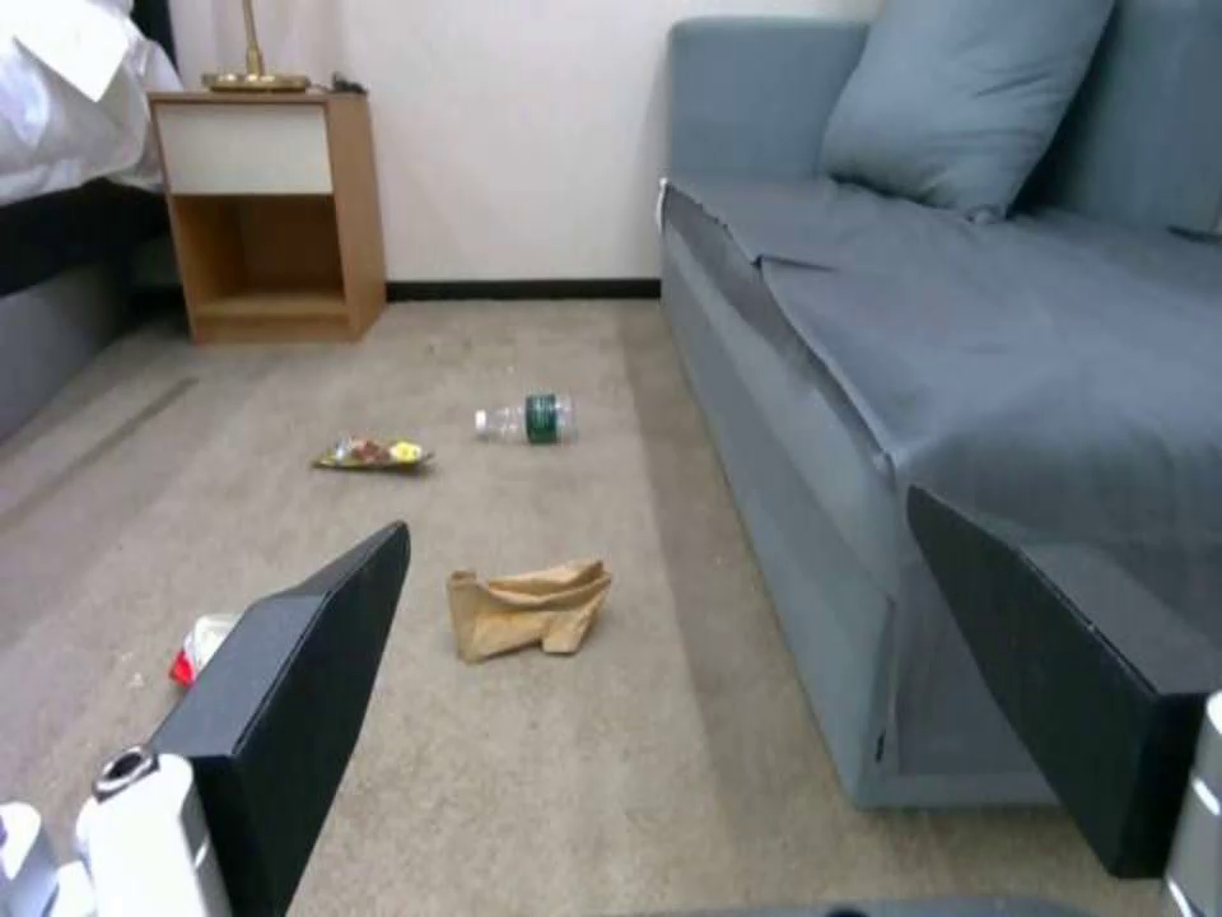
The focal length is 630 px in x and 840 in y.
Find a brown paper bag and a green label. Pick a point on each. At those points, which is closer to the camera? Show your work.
Brown paper bag: pixel (549, 606), depth ~ 72.0 cm
Green label: pixel (541, 405), depth ~ 111.6 cm
Depths: 72.0 < 111.6
Closer to the camera: brown paper bag
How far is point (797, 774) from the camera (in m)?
0.587
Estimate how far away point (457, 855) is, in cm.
52.1
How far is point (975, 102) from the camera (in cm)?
105.9
